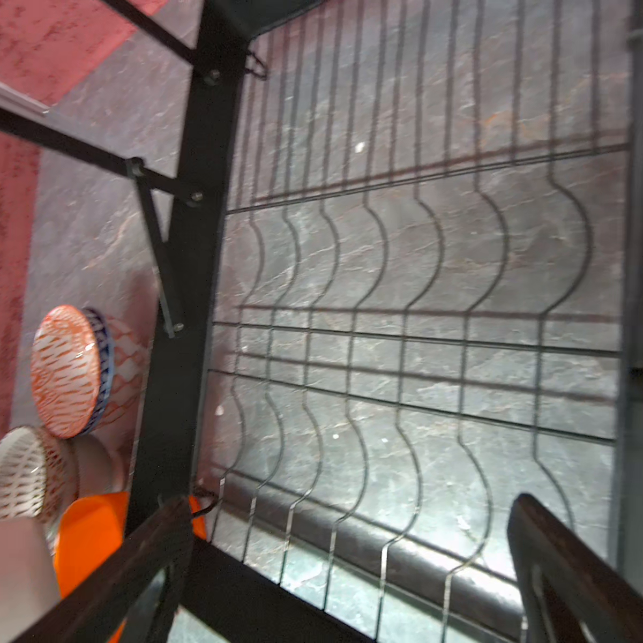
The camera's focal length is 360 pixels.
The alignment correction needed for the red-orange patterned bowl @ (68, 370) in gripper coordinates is 289 mm to the left and 136 mm down.
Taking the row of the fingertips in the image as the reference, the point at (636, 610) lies below it.
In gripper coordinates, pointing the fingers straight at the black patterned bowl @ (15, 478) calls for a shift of 333 mm to the left and 220 mm down.
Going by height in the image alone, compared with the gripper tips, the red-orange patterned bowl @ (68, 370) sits higher.
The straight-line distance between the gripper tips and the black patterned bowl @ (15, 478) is 447 mm.
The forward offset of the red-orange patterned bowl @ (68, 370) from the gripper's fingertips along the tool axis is 257 mm.
